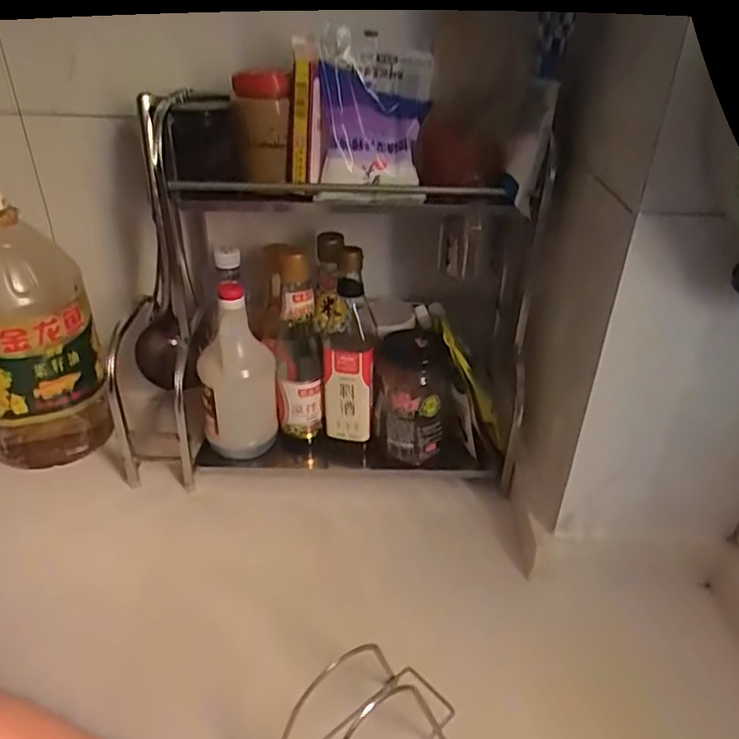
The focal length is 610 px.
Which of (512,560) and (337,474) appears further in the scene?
(337,474)

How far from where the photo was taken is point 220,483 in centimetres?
75.5

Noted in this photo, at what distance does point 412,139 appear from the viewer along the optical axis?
1.987 ft

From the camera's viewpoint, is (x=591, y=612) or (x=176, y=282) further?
(x=176, y=282)

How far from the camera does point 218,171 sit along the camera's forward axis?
61.3cm

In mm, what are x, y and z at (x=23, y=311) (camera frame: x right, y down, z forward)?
(-374, -63, 657)

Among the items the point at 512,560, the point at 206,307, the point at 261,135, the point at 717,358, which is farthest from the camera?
the point at 206,307

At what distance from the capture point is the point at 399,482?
0.745 meters

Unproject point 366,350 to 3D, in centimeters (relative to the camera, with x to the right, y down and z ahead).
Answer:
(-0.3, -2.1, 69.3)

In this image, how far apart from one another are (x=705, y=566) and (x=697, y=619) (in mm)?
54

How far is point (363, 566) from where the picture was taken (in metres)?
0.692

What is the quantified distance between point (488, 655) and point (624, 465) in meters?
0.241

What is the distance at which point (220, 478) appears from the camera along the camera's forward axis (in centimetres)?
75.6

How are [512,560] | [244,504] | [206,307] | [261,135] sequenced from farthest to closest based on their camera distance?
[206,307], [244,504], [512,560], [261,135]

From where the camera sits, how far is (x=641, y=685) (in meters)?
0.611

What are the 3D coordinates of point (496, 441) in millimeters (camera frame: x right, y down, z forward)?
(152, 87, 728)

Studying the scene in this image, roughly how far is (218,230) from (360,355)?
0.698ft

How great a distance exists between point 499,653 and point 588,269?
41.4 centimetres

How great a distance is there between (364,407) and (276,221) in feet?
0.778

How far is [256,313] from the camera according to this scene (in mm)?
806

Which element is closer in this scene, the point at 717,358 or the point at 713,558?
the point at 717,358

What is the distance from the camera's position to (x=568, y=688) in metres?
0.620

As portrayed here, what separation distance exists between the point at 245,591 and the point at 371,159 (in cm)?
49.6
